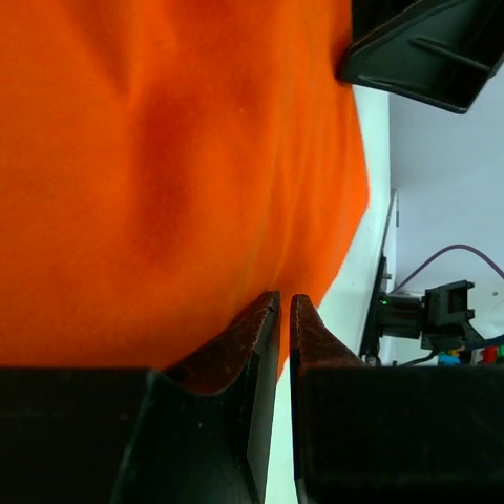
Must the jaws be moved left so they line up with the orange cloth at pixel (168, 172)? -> Yes.
